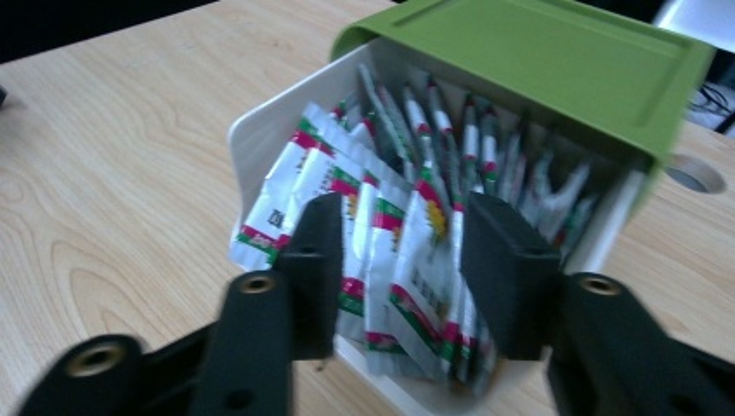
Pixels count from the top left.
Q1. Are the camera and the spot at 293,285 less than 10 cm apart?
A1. Yes.

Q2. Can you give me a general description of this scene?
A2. A white box with a green lid sits open on a light wood-grain table, filled with small packets printed in white, green and pink. Two dark gripper fingers reach in from the bottom of the view, in front of the box. Part of a round hole in the tabletop and some cables can be seen off to the right.

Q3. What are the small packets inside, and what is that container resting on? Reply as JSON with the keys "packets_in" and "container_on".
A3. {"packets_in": "white box", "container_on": "wooden table"}

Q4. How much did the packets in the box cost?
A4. Can't tell from the photo.

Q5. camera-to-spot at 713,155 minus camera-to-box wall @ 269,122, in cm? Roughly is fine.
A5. 18 cm.

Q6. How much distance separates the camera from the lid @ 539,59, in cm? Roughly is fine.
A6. 17 cm.

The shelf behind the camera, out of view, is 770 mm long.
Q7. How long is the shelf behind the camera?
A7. 770 mm

